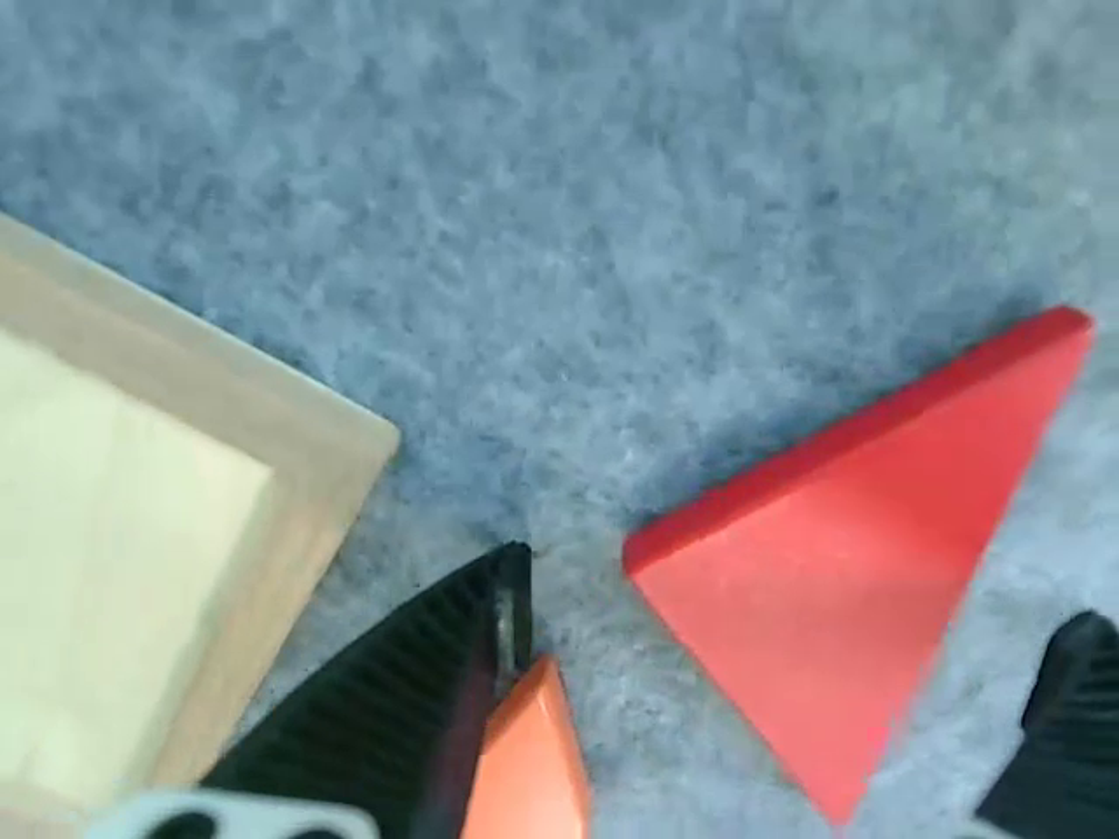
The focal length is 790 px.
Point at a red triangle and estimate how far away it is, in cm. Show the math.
Pixel: (857, 560)
Edge pixels: (722, 690), (1050, 420)
Size in pixels = √((1050 − 722)² + (690 − 420)²) = 425 px
Actual size ≈ 5.7 cm
Depth = focal length × actual size / size in pixels = 790 × 5.7 / 425 = 10.6 cm
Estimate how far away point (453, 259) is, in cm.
10.3
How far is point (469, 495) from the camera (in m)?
0.119
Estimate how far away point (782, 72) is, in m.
0.092
